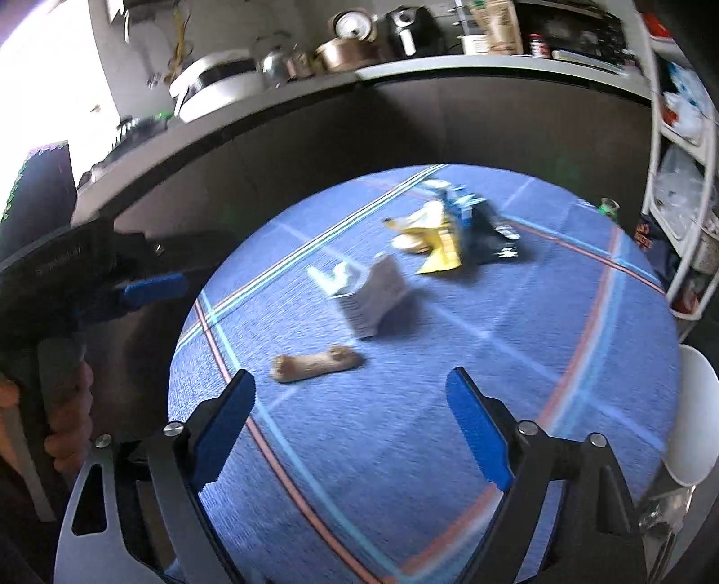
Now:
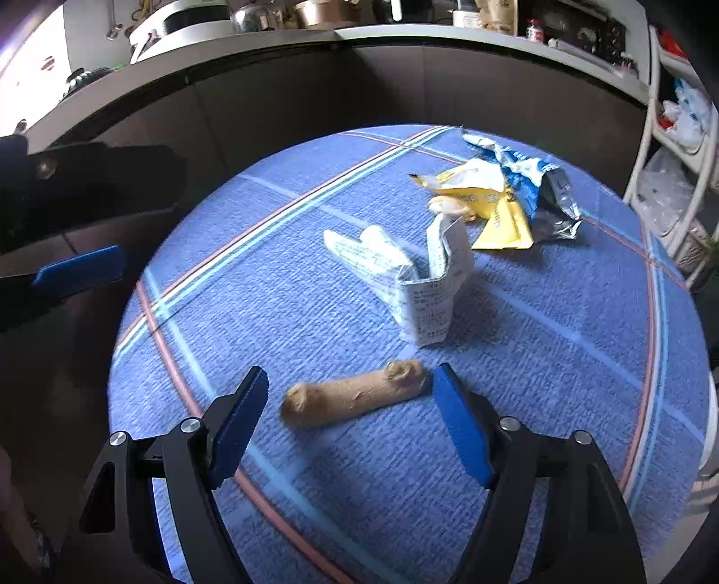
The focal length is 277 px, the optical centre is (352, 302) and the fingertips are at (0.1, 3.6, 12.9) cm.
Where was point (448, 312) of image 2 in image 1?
[371, 315]
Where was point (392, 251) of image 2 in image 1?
[344, 278]
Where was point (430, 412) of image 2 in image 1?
[355, 378]
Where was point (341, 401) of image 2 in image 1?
[303, 367]
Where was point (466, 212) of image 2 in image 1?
[418, 245]
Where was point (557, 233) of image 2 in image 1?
[498, 253]
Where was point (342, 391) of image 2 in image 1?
[304, 361]
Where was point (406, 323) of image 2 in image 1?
[345, 322]
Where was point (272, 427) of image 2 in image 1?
[266, 382]
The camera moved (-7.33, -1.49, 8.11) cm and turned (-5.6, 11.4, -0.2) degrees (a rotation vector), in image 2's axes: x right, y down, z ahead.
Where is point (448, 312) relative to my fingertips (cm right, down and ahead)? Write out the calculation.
Match in image 1: (371, 315)
Lens distortion: small
With the camera's turn undone = (371, 315) rotated by (5.6, -11.4, 0.2) degrees = (316, 288)
Parallax in x = 316 − 448 = -132 px
Pixels from centre = 316 − 352 = -36 px
Depth = (focal length × move right − pixels from centre × move ahead) / parallax = (277 × (-7.33) − (-36) × 8.11) / (-132) = (-2030.41 − (-291.96)) / (-132) = -1738.45 / (-132) = 13.2 cm
Right of the camera ≈ 4.8 cm
Down from the camera ≈ 0.5 cm
From the fingertips = (right, down, depth) − fingertips = (4.8, 0.5, 13.2) − (0.1, 3.6, 12.9) = (4.7, -3.1, 0.3) cm
Would the fingertips close on that exact spot? no
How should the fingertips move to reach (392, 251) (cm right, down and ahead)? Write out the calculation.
Match in image 1: (344, 278)
Lens distortion: small
With the camera's turn undone = (344, 278) rotated by (5.6, -11.4, 0.2) degrees = (287, 249)
Parallax in x = 287 − 392 = -105 px
Pixels from centre = 287 − 352 = -65 px
Depth = (focal length × move right − pixels from centre × move ahead) / parallax = (277 × (-7.33) − (-65) × 8.11) / (-105) = (-2030.41 − (-527.15)) / (-105) = -1503.26 / (-105) = 14.3 cm
Right of the camera = (x − centre x) × depth / focal length = (392 − 352) × 14.3 / 277 = 2.1 cm
Down from the camera = (y − centre y) × depth / focal length = (251 − 302) × 14.3 / 277 = -2.6 cm
From the fingertips = (right, down, depth) − fingertips = (2.1, -2.6, 14.3) − (0.1, 3.6, 12.9) = (2.0, -6.2, 1.4) cm
Would the fingertips close on that exact spot? no
